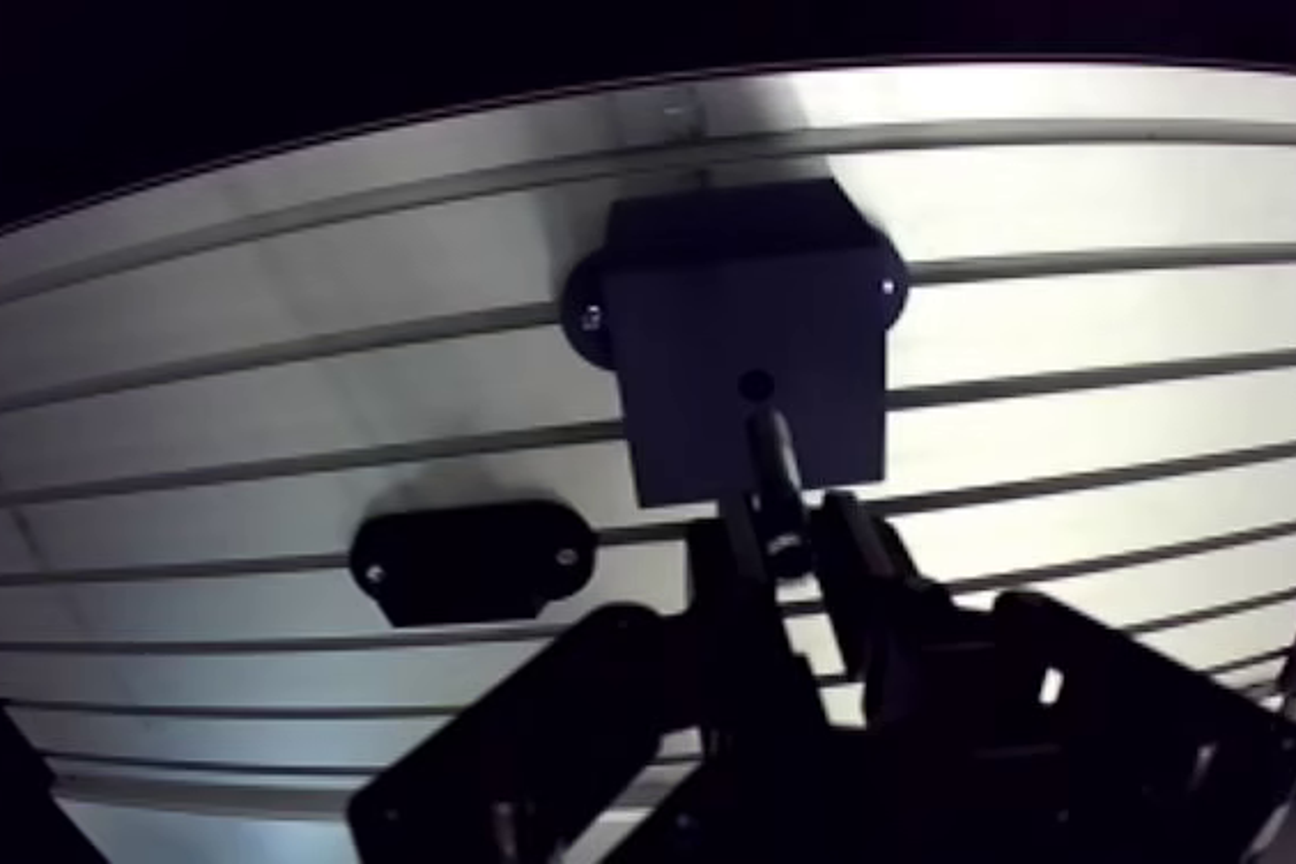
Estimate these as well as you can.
The low black holder at (472, 561) stays put while the block at (743, 288) is moved to it. Is that move closer to the camera or farther from the camera?
A) farther
B) closer
A)
Along the horizontal axis of the image, is the bolt left or right of the low black holder at (472, 561)?
A) left
B) right
B)
Toward the block at (743, 288): must the low black holder at (472, 561) shift left or right in the frame?
A) right
B) left
A)
If the robot picked up the bolt and carried it to the low black holder at (472, 561), would that object end up farther from the camera or closer to it than where it started?
A) farther
B) closer
A)
Check this for me: is the low black holder at (472, 561) wider than 80 millimetres?
A) Yes
B) No
B)
Assuming the block at (743, 288) stays put, should the bolt be carried down or up in the picture to reach it?
A) down
B) up
B)
